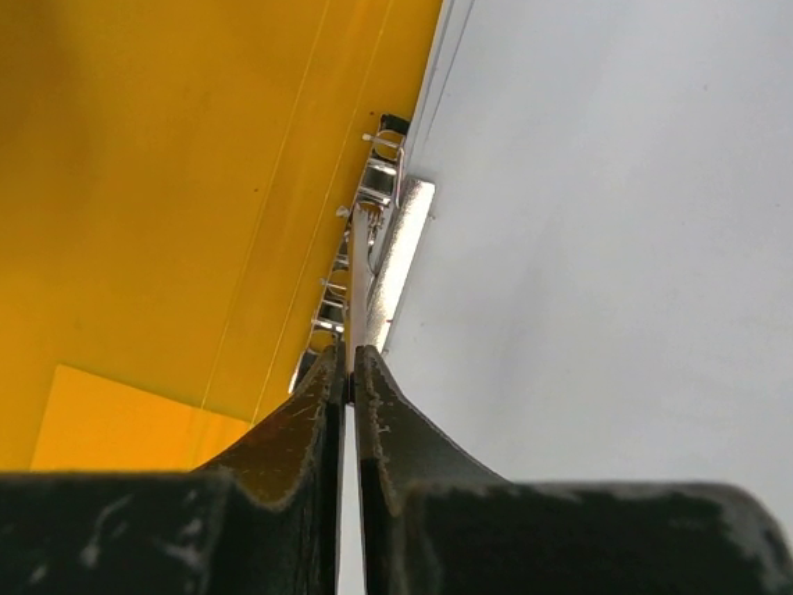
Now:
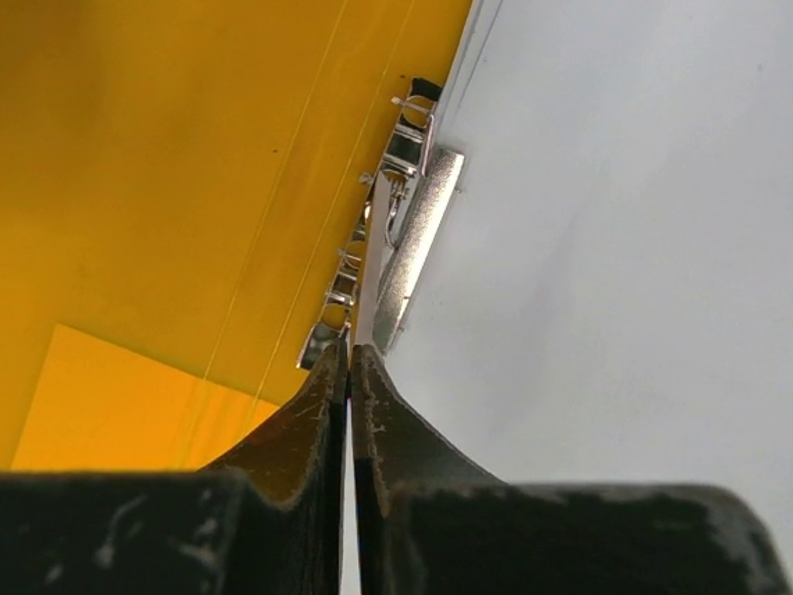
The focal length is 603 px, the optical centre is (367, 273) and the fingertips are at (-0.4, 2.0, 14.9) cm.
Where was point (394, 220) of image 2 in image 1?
[372, 249]
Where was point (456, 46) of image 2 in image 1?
[420, 81]
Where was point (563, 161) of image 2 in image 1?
[527, 186]
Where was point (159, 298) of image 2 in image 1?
[154, 334]
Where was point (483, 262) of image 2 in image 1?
[459, 284]
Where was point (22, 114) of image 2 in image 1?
[16, 172]
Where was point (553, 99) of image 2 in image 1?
[514, 128]
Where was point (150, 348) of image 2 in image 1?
[147, 382]
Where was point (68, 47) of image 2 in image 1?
[58, 109]
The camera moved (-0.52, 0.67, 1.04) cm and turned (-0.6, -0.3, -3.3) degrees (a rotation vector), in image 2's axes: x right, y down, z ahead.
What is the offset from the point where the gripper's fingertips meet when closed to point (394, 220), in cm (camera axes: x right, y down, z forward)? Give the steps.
In image 1: (372, 249)
Lens distortion: small
Corrected for the turn = (372, 249) rotated by (0.6, 0.3, 3.3) degrees = (377, 243)
Disparity in y = 243 - 220 = 23 px
Pixels from centre = 243 - 273 = -30 px
Depth = (focal length × move down - pixels from centre × move ahead) / disparity = (603 × 0.67 - (-30) × 1.04) / 23 = (404.01 - (-31.2)) / 23 = 435.21 / 23 = 18.9 cm
Right of the camera = (x - centre x) × depth / focal length = (394 - 367) × 18.9 / 603 = 0.8 cm
Down from the camera = (y - centre y) × depth / focal length = (220 - 273) × 18.9 / 603 = -1.7 cm
Offset = (right, down, depth) - fingertips = (0.8, -1.7, 18.9) - (-0.4, 2.0, 14.9) = (1.2, -3.7, 4.0) cm
Between the fingers? no
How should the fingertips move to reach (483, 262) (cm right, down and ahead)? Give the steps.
In image 1: (459, 284)
Lens distortion: small
Corrected for the turn = (459, 284) rotated by (0.6, 0.3, 3.3) degrees = (462, 283)
Disparity in x = 462 - 483 = -21 px
Pixels from centre = 462 - 367 = 95 px
Depth = (focal length × move right - pixels from centre × move ahead) / disparity = (603 × (-0.52) - 95 × 1.04) / (-21) = (-313.56 - 98.8) / (-21) = -412.36 / (-21) = 19.6 cm
Right of the camera = (x - centre x) × depth / focal length = (483 - 367) × 19.6 / 603 = 3.8 cm
Down from the camera = (y - centre y) × depth / focal length = (262 - 273) × 19.6 / 603 = -0.4 cm
Offset = (right, down, depth) - fingertips = (3.8, -0.4, 19.6) - (-0.4, 2.0, 14.9) = (4.2, -2.4, 4.7) cm
Between the fingers? no
